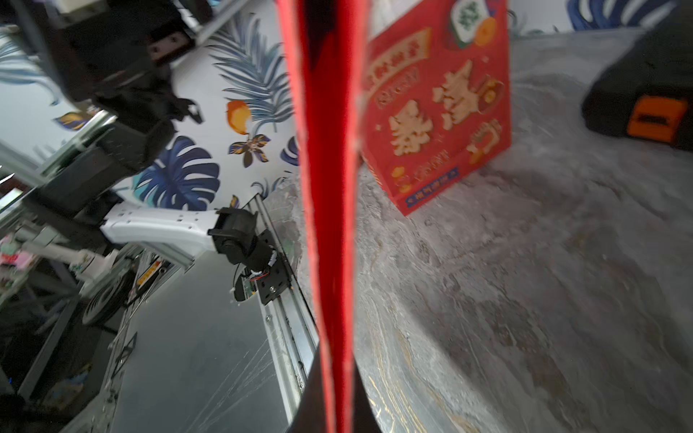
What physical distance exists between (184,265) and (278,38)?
0.685 meters

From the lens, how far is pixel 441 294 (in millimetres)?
332

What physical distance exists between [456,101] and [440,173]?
0.107 metres

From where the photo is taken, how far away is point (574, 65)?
17.24 inches

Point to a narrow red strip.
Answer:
(330, 187)

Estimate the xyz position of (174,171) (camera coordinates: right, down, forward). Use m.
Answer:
(-0.451, -0.106, 0.679)

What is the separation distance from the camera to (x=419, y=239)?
0.400m

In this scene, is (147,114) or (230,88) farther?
(230,88)

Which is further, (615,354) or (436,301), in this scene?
(436,301)

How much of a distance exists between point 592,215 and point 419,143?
0.223m

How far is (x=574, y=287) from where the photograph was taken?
0.265m

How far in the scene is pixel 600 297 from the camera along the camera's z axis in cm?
25.1

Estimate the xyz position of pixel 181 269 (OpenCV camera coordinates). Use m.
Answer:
(-0.502, 0.173, 0.786)

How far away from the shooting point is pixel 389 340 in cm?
33.5

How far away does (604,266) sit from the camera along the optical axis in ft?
0.861

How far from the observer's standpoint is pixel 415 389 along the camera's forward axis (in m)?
0.287

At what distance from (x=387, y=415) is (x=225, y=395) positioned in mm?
293

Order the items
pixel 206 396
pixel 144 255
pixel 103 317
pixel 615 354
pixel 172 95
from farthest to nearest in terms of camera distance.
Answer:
pixel 103 317, pixel 144 255, pixel 206 396, pixel 172 95, pixel 615 354
